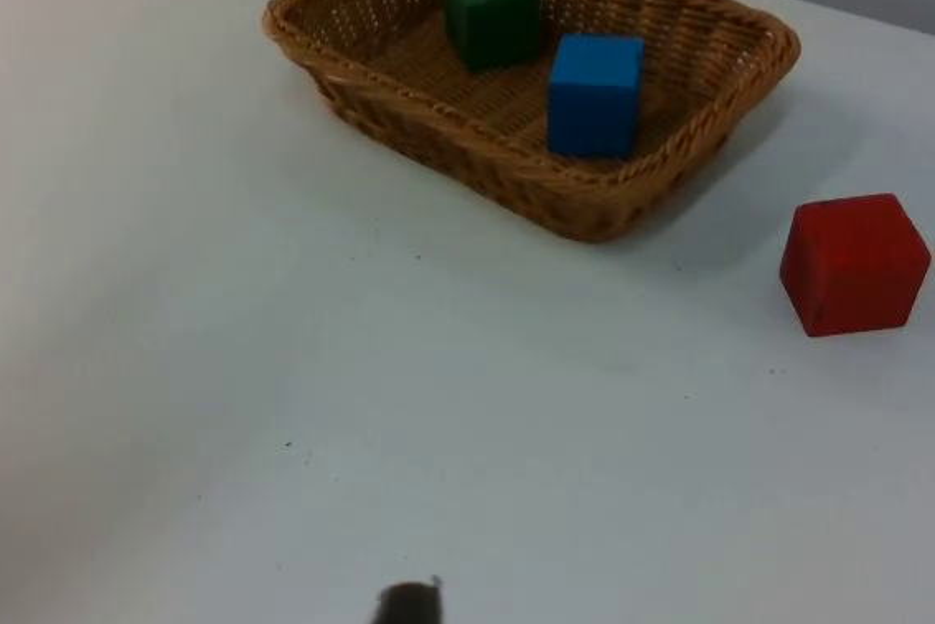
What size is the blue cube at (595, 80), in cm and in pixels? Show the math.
Real size ≈ 6.8 cm
Endpoints: (590, 156), (598, 37)
Apparent size = √((598 − 590)² + (156 − 37)²) = 119 px
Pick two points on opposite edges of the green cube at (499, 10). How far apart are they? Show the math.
Real size ≈ 6.6 cm
Endpoints: (445, 21), (540, 3)
Apparent size = √((540 − 445)² + (21 − 3)²) = 97 px
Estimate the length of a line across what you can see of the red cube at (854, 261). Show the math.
Real size ≈ 6.7 cm
Endpoints: (847, 198), (863, 331)
Apparent size = √((863 − 847)² + (331 − 198)²) = 134 px
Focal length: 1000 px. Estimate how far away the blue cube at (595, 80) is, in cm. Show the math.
Depth = focal length × real size ÷ apparent size = 1000 × 6.8 ÷ 119 = 57.1 cm
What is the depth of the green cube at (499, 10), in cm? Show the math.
Depth = focal length × real size ÷ apparent size = 1000 × 6.6 ÷ 97 = 68.0 cm
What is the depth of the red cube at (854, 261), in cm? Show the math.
Depth = focal length × real size ÷ apparent size = 1000 × 6.7 ÷ 134 = 50.0 cm
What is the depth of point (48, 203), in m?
0.641
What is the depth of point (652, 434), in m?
0.483
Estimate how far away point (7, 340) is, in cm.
56.3
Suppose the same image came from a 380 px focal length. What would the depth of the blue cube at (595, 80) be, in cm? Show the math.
Depth = focal length × real size ÷ apparent size = 380 × 6.8 ÷ 119 = 21.7 cm
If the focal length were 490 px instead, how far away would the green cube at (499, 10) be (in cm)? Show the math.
Depth = focal length × real size ÷ apparent size = 490 × 6.6 ÷ 97 = 33.3 cm
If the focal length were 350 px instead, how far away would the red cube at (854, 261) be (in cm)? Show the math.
Depth = focal length × real size ÷ apparent size = 350 × 6.7 ÷ 134 = 17.5 cm
